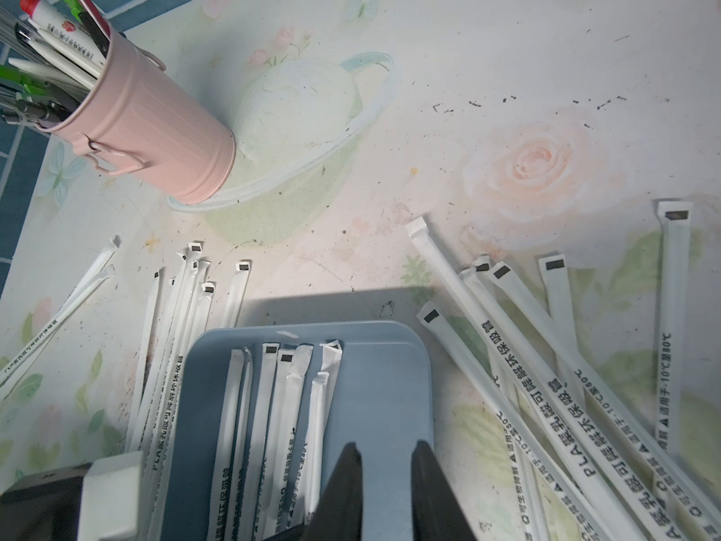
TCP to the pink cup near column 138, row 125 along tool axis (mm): 209
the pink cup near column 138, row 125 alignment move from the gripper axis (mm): 197 left and 83 up
